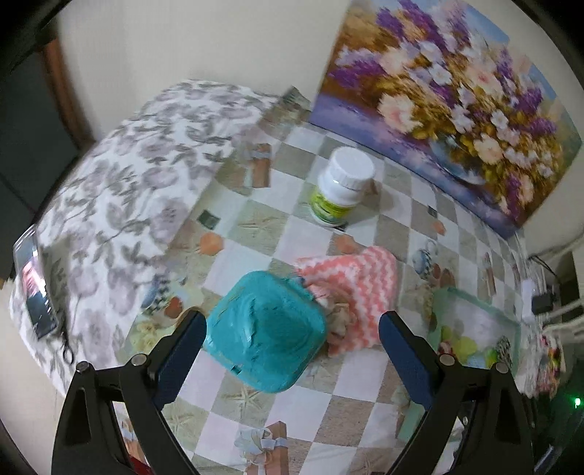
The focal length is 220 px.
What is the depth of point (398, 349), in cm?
8.6
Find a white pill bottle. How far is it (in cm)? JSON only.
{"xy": [349, 170], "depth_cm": 21.5}
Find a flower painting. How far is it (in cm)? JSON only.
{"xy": [424, 83], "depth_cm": 25.3}
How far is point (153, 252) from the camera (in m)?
0.250
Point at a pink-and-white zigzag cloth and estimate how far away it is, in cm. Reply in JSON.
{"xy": [365, 277], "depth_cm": 25.0}
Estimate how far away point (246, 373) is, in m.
0.144
